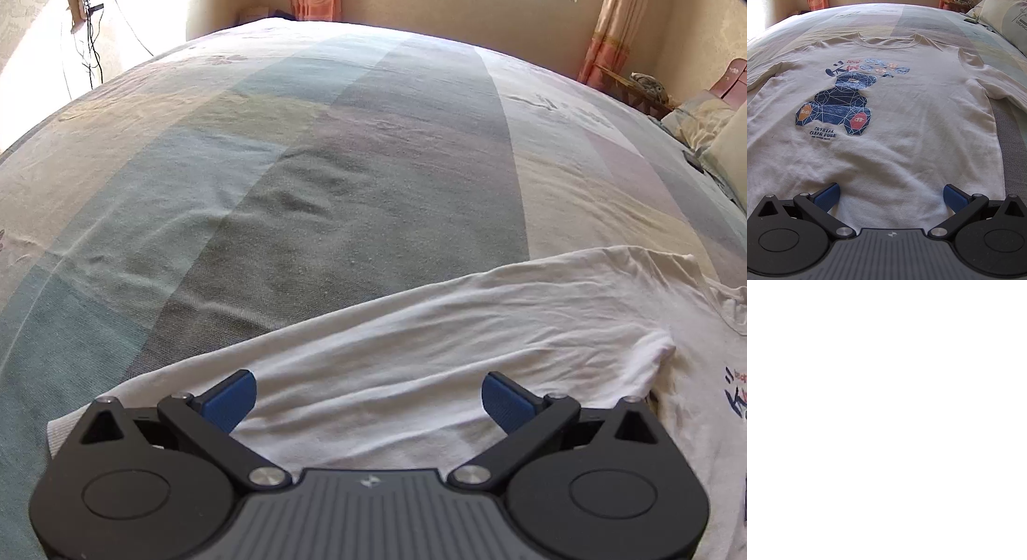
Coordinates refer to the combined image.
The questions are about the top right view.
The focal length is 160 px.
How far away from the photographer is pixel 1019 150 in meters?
0.165

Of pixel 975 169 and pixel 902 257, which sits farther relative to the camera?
pixel 975 169

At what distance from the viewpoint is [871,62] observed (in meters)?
0.267

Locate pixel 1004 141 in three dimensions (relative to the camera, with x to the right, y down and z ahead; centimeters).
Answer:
(15.9, -0.1, 17.6)

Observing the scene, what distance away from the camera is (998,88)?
0.211 meters

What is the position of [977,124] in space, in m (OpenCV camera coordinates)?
(0.118, -0.021, 0.184)

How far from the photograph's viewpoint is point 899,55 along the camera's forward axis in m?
0.285

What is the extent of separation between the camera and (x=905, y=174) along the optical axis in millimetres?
147

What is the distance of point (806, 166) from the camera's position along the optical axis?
5.96 inches

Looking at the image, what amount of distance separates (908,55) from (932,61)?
0.048 metres

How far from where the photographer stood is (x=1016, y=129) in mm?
187

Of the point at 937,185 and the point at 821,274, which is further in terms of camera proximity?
the point at 937,185

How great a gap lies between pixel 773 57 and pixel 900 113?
1.424 ft

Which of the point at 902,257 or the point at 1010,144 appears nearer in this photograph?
the point at 902,257

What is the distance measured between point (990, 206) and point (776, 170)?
0.198 m

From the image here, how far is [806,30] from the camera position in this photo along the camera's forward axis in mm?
480

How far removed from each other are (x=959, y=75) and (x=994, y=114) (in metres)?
0.094
